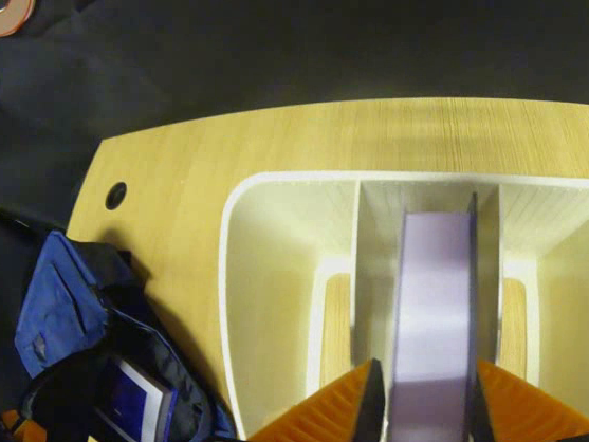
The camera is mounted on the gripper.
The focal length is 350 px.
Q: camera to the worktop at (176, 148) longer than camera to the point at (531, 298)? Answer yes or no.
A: Yes.
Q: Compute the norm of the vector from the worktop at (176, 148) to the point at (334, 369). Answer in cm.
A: Roughly 42.6 centimetres in a straight line.
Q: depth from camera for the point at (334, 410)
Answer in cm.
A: About 10.4 centimetres.
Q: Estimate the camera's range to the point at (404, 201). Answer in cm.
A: Estimated at 18.9 centimetres.
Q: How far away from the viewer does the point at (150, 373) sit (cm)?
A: I'd say 36.1 centimetres.
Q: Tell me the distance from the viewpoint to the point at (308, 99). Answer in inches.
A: Estimated at 16.6 inches.
